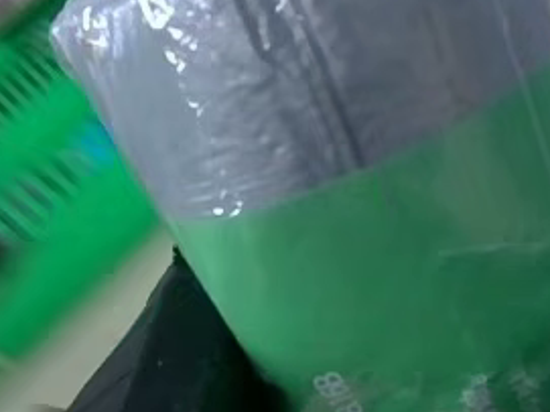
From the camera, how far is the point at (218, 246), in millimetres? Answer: 64 millimeters
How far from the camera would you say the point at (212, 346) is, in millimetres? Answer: 68 millimeters
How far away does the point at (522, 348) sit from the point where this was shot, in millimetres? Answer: 64 millimeters
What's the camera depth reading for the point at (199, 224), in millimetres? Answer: 64 millimeters
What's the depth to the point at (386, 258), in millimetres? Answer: 60 millimeters
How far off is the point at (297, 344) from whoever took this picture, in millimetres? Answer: 65 millimeters
